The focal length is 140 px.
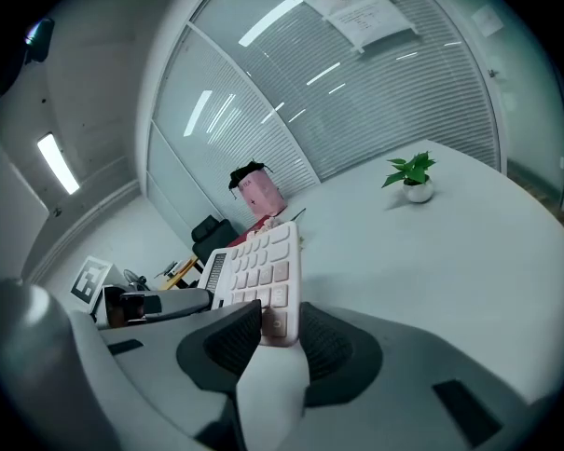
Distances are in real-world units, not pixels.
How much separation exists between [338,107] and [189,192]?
170.9 cm

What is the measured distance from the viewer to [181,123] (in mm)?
981

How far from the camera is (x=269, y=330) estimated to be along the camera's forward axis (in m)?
0.101

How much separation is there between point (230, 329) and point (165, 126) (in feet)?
6.337

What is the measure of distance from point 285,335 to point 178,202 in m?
2.366

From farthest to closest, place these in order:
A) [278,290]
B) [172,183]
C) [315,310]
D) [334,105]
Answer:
[172,183], [334,105], [278,290], [315,310]

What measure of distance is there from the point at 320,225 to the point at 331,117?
61.1cm

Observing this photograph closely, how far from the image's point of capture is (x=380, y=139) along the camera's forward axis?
1.852 ft

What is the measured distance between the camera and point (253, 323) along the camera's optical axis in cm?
9.4

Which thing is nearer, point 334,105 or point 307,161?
point 334,105

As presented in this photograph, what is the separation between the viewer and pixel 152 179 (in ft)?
6.088

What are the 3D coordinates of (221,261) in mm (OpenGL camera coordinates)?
(-88, -52, -192)

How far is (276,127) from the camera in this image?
0.744 m

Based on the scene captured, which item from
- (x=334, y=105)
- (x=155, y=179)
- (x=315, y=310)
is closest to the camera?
(x=315, y=310)

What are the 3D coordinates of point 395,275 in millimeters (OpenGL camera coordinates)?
(157, -67, -157)

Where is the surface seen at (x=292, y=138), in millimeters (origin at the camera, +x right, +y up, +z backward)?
(59, 499, -739)

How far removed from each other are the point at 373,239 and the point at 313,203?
38.3 centimetres

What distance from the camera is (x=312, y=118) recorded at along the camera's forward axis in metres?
0.653

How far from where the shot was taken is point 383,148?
58.2 centimetres

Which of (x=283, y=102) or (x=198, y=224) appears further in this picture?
(x=198, y=224)

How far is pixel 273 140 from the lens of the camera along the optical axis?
798 mm

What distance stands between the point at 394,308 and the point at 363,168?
66.2 centimetres

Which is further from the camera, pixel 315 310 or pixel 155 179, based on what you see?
pixel 155 179
